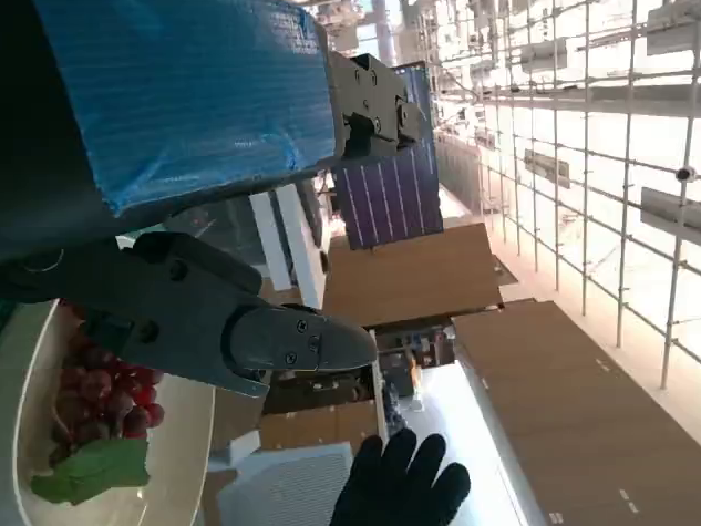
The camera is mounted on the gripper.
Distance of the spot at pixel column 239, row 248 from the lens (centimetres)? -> 178.9 centimetres
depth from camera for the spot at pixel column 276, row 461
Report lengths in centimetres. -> 112.1 centimetres
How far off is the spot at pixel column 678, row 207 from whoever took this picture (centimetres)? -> 271.3 centimetres
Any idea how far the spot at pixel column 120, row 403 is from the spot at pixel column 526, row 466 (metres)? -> 2.318 metres
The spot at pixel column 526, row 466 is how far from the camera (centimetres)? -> 215.5 centimetres
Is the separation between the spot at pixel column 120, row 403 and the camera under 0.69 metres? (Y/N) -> Y
